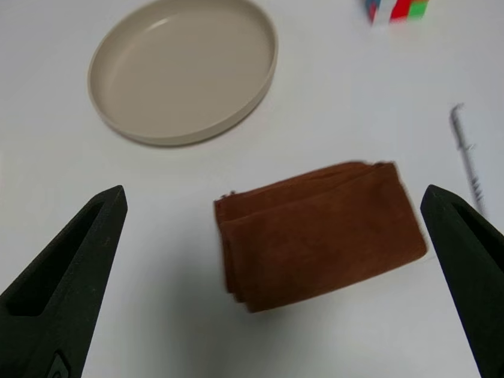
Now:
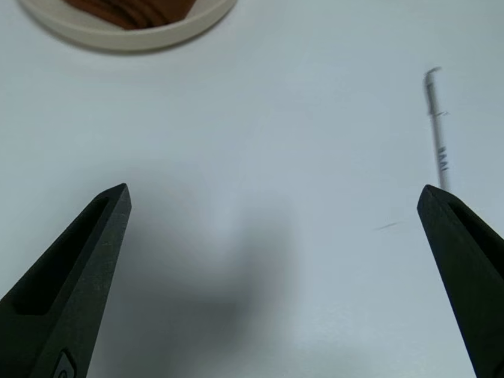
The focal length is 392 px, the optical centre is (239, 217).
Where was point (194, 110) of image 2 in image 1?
[247, 187]
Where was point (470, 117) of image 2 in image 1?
[500, 144]
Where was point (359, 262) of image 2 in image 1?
[404, 300]
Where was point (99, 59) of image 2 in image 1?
[167, 158]
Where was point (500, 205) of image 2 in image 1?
out of view
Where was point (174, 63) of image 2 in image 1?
[225, 149]
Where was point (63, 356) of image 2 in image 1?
on the gripper
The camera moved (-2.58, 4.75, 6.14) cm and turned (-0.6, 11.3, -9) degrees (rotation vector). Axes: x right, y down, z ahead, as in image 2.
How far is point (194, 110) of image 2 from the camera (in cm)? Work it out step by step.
In image 1: (247, 187)
Lens distortion: small
Without the rotation = (247, 187) rotated by (0.6, -11.3, 9) degrees = (174, 178)
Shift in y = 178 - 110 = 68 px
Pixels from centre = 178 - 217 = -39 px
Depth = (focal length × move down - pixels from centre × move ahead) / shift = (392 × 4.75 - (-39) × 6.14) / 68 = (1862 - (-239.46)) / 68 = 2101.46 / 68 = 30.9 cm
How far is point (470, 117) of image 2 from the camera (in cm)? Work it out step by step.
In image 1: (500, 144)
Lens distortion: small
Without the rotation = (500, 144) rotated by (0.6, -11.3, 9) degrees = (408, 179)
Shift in x = 408 - 470 = -62 px
Pixels from centre = 408 - 239 = 169 px
Depth = (focal length × move right - pixels from centre × move ahead) / shift = (392 × (-2.58) - 169 × 6.14) / (-62) = (-1011.36 - 1037.66) / (-62) = -2049.02 / (-62) = 33.0 cm
